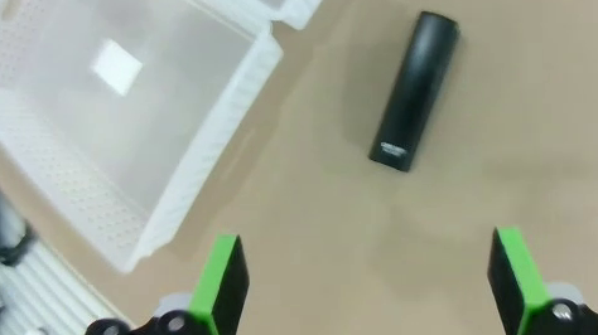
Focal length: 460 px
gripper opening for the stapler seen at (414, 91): 30 millimetres.
